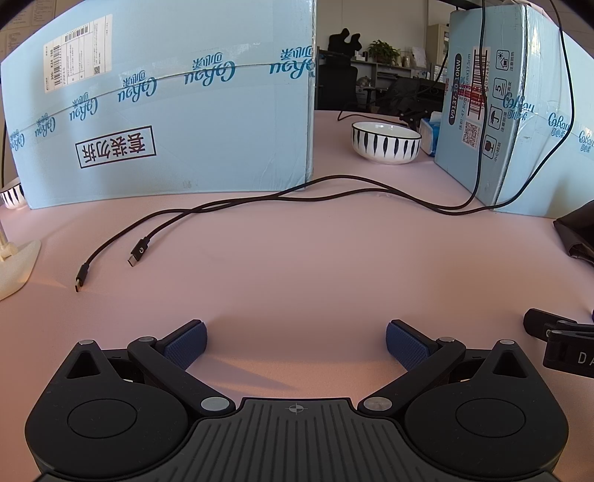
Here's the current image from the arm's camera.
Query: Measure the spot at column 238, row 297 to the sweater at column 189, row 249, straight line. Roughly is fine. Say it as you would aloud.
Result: not found
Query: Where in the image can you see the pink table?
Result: column 297, row 267
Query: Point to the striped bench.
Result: not in frame
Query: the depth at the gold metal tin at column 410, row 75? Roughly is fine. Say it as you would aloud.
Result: not in view
